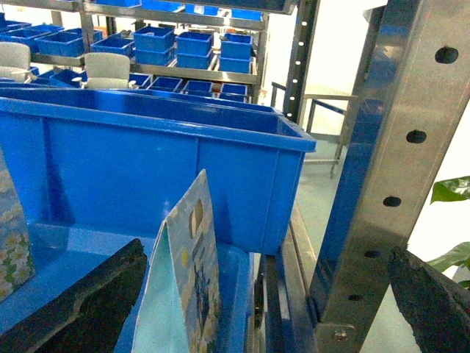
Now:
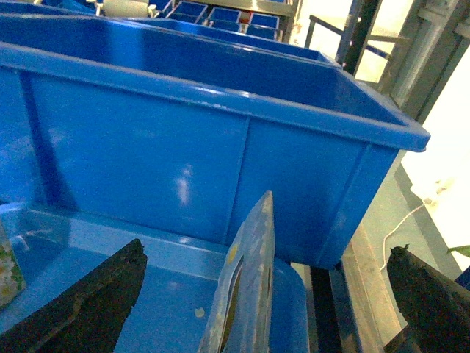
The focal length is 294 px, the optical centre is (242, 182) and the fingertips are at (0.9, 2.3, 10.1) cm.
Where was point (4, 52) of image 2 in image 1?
[26, 105]
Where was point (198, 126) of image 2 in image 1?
[164, 148]
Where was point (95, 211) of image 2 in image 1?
[89, 221]
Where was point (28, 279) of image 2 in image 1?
[36, 269]
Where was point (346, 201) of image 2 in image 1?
[274, 194]
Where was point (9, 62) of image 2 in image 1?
[32, 111]
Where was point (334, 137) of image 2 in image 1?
[256, 148]
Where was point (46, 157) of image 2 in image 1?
[54, 184]
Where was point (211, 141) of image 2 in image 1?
[173, 158]
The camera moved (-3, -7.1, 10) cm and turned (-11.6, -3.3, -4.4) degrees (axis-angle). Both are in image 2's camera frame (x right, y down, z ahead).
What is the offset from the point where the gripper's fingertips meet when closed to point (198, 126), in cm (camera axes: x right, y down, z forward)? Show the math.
Same point in image 1: (164, 148)
Lens distortion: small
With the camera's turn undone = (164, 148) rotated by (11.6, 3.3, 4.4) degrees = (184, 81)
Parallax in y = 81 - 126 = -45 px
Pixels from centre = 81 - 182 = -101 px
Depth = (focal length * move down - pixels from centre * move ahead) / parallax = (294 * (-7.1) - (-101) * 10) / (-45) = (-2087.4 - (-1010)) / (-45) = -1077.4 / (-45) = 23.9 cm
Right of the camera = (x - centre x) * depth / focal length = (198 - 242) * 23.9 / 294 = -3.6 cm
Down from the camera = (y - centre y) * depth / focal length = (126 - 182) * 23.9 / 294 = -4.6 cm
Offset = (right, down, depth) - fingertips = (-3.6, -4.6, 23.9) - (0.9, 2.3, 10.1) = (-4.5, -6.9, 13.8) cm
If I closed now, would that point be between the fingertips? no
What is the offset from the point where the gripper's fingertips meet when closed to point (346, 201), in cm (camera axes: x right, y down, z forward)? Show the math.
Same point in image 1: (274, 194)
Lens distortion: small
With the camera's turn undone = (274, 194) rotated by (11.6, 3.3, 4.4) degrees = (293, 137)
Parallax in y = 137 - 201 = -64 px
Pixels from centre = 137 - 182 = -45 px
Depth = (focal length * move down - pixels from centre * move ahead) / parallax = (294 * (-7.1) - (-45) * 10) / (-64) = (-2087.4 - (-450)) / (-64) = -1637.4 / (-64) = 25.6 cm
Right of the camera = (x - centre x) * depth / focal length = (346 - 242) * 25.6 / 294 = 9.1 cm
Down from the camera = (y - centre y) * depth / focal length = (201 - 182) * 25.6 / 294 = 1.7 cm
Offset = (right, down, depth) - fingertips = (9.1, 1.7, 25.6) - (0.9, 2.3, 10.1) = (8.2, -0.6, 15.5) cm
If I closed now, would that point be between the fingertips? no
